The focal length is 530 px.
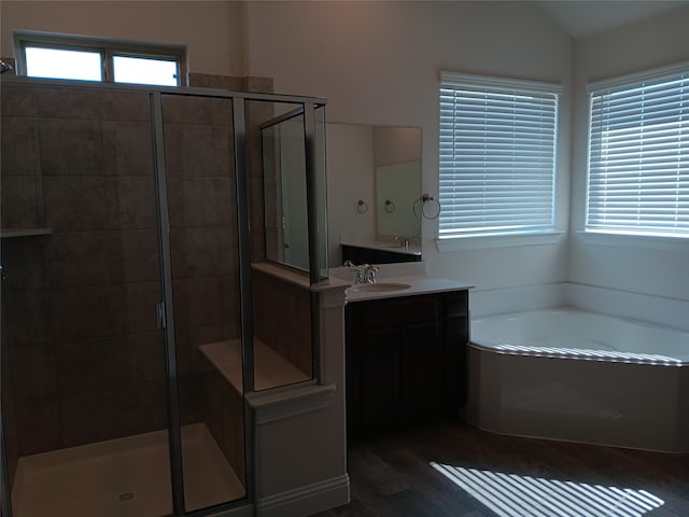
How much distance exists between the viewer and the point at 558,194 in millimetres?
4289

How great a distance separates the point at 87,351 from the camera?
9.32 feet

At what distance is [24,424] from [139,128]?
1643 mm

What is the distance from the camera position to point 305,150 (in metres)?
2.42

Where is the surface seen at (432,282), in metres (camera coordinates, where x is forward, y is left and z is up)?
(3.40, -0.56, -0.15)

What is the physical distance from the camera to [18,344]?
2686 mm

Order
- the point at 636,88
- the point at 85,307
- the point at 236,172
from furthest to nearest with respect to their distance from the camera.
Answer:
the point at 636,88 → the point at 85,307 → the point at 236,172

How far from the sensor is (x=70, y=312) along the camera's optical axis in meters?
2.78

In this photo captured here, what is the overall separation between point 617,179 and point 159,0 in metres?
3.34

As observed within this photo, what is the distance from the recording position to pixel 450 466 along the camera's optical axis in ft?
9.16

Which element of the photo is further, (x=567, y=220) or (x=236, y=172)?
(x=567, y=220)

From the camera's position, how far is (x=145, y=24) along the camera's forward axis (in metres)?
2.85

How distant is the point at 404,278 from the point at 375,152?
87 centimetres

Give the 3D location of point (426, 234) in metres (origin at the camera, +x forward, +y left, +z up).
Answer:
(3.73, -0.58, 0.17)

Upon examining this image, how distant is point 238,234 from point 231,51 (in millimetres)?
1350

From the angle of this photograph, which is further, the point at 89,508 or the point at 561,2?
the point at 561,2

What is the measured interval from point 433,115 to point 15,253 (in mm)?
2660

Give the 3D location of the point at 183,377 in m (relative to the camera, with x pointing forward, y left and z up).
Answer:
(2.59, 0.78, -0.58)

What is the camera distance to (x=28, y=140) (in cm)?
259

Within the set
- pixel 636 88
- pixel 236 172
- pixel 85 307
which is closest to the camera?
pixel 236 172

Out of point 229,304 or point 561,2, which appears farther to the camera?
point 561,2

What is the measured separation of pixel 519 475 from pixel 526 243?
6.51ft

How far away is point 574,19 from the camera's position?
157 inches
